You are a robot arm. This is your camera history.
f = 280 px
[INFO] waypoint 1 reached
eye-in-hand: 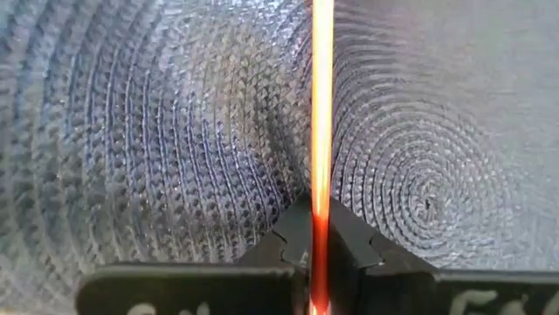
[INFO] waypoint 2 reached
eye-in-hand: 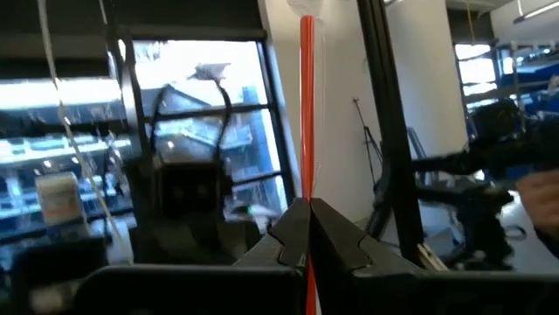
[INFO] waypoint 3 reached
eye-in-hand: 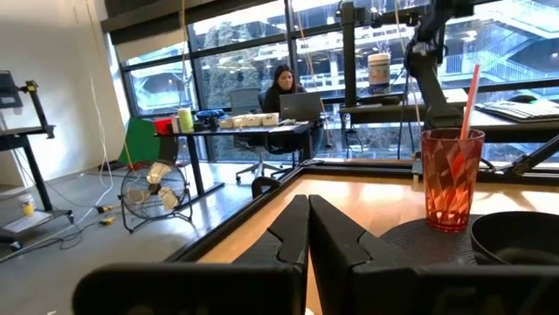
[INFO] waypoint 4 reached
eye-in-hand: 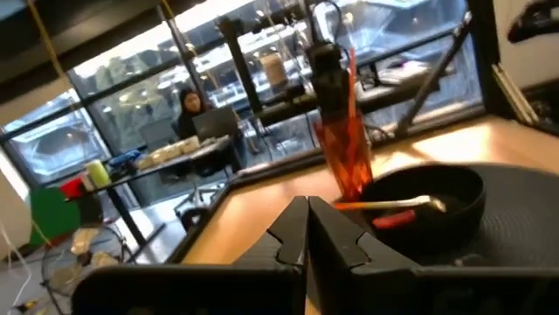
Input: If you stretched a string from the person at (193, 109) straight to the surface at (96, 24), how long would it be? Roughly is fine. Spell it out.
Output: Sixty-six inches
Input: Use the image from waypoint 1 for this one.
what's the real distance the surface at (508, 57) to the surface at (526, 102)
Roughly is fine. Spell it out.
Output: One inch
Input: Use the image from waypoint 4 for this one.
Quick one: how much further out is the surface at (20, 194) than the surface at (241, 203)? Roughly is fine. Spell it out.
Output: One hundred eighteen inches
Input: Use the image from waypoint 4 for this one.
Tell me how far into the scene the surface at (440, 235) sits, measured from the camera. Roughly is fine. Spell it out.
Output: Thirteen inches
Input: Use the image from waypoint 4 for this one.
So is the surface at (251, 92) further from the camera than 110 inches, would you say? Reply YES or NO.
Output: NO
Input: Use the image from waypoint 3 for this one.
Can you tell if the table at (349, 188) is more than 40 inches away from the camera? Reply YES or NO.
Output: NO
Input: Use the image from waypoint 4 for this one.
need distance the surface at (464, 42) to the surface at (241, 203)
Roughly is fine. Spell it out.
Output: Twenty-six inches
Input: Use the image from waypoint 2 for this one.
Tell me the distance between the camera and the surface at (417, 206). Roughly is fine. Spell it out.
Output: Eighteen inches
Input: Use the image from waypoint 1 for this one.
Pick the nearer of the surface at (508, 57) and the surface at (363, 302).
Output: The surface at (363, 302)
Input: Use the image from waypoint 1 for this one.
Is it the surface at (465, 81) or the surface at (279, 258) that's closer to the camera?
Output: The surface at (279, 258)
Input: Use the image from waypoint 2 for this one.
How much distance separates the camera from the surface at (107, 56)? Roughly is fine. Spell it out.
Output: One hundred inches
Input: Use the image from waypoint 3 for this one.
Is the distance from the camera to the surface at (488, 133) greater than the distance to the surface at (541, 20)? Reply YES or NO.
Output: NO
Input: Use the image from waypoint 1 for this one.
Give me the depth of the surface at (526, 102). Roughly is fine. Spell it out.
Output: Six inches
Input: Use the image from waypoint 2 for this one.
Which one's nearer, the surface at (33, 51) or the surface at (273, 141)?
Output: The surface at (33, 51)
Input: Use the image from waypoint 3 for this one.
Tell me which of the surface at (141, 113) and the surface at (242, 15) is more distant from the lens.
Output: The surface at (141, 113)
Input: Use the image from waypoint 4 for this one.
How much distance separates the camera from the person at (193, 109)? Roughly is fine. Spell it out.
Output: One hundred three inches
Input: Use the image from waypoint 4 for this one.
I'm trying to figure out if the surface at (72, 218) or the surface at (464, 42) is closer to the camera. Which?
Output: The surface at (464, 42)
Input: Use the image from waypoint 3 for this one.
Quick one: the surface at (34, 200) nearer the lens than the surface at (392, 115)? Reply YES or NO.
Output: NO
